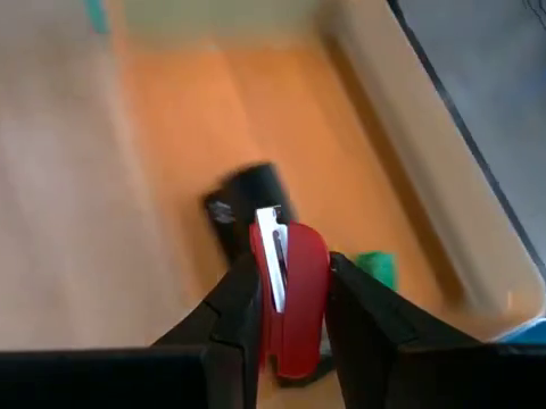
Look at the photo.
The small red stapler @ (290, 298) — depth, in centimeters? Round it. It's about 9 cm away.
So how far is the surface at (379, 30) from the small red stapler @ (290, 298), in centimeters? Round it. Around 25 cm.
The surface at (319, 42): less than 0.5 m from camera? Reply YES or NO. YES.
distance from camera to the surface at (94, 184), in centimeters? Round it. 21 cm, roughly.
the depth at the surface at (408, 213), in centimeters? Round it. The surface at (408, 213) sits about 28 cm away.
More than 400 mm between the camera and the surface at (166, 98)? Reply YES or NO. NO.
